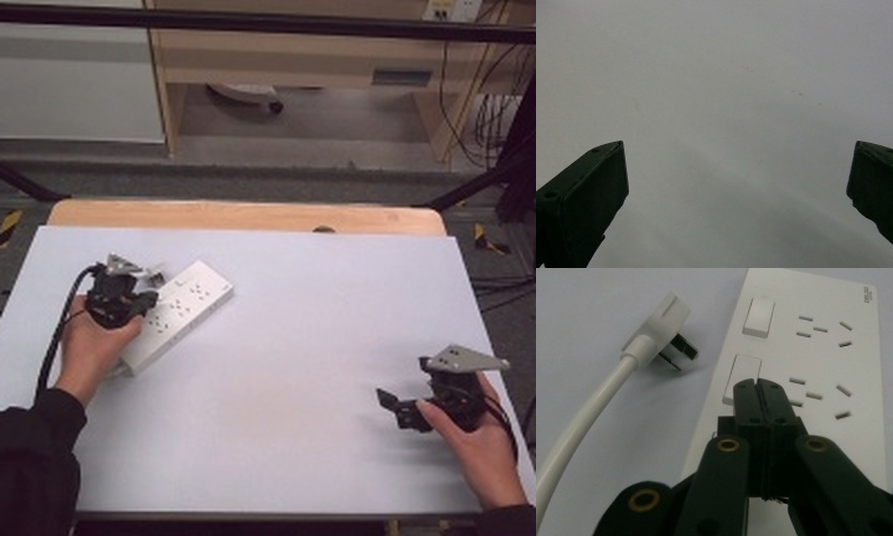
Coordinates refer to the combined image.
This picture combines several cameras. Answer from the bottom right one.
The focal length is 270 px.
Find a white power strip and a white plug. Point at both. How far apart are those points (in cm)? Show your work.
White power strip: pixel (811, 355), depth ≈ 14.3 cm
White plug: pixel (662, 333), depth ≈ 13.5 cm
Difference in the image plane ≈ 7.8 cm
Depth difference = 14.3 - 13.5 = 0.8 cm
Total distance = sqrt(difference in the image plane^2 + depth difference^2) = sqrt(7.8^2 + 0.8^2) = 7.8 cm
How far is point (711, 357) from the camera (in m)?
0.17
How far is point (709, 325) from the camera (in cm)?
18.5
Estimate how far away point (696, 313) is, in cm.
19.0
